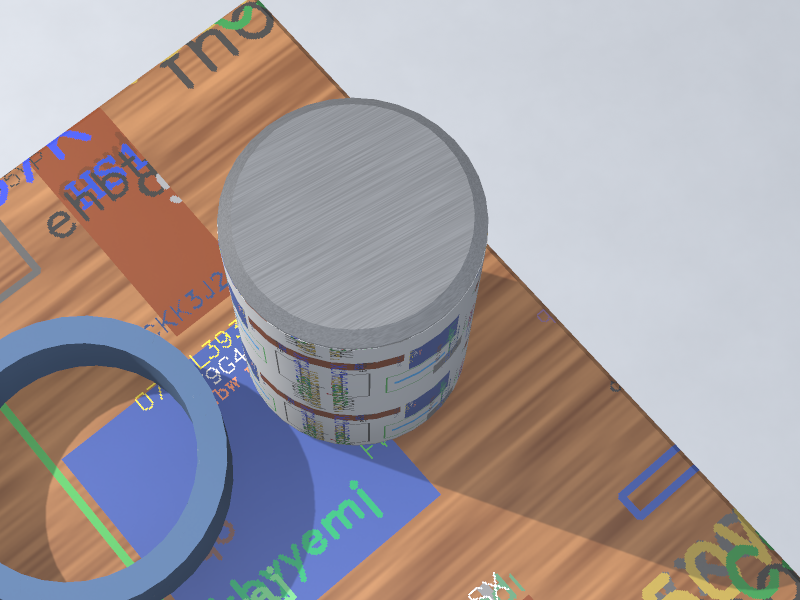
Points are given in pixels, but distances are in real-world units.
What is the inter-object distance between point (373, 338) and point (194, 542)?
0.107 m

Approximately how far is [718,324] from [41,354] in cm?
106.7

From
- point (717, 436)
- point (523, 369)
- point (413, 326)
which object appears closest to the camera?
point (413, 326)

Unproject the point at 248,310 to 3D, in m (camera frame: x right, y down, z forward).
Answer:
(-0.041, 0.003, 0.435)

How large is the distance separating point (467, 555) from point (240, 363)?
9.8 cm

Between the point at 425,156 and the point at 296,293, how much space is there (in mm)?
53

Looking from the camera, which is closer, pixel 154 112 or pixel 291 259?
pixel 291 259

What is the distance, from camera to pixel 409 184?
0.437 metres

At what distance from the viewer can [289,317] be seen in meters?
0.424

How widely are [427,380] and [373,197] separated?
0.225ft

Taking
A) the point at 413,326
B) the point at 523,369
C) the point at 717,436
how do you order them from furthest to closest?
1. the point at 717,436
2. the point at 523,369
3. the point at 413,326

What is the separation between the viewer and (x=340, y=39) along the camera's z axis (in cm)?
158.9

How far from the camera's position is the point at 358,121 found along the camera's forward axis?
0.443 meters

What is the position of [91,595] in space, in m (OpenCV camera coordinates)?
(-0.093, 0.089, 0.483)

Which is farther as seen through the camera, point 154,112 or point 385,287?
point 154,112

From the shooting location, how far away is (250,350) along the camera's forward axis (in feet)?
1.577

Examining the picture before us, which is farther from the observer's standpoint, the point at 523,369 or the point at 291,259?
the point at 523,369

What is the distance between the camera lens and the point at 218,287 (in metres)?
0.543

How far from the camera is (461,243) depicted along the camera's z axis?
431mm

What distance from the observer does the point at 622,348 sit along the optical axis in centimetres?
148.7

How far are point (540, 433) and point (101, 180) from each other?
174 mm

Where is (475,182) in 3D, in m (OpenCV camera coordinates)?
(0.021, -0.032, 0.440)

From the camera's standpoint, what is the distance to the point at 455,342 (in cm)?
46.8
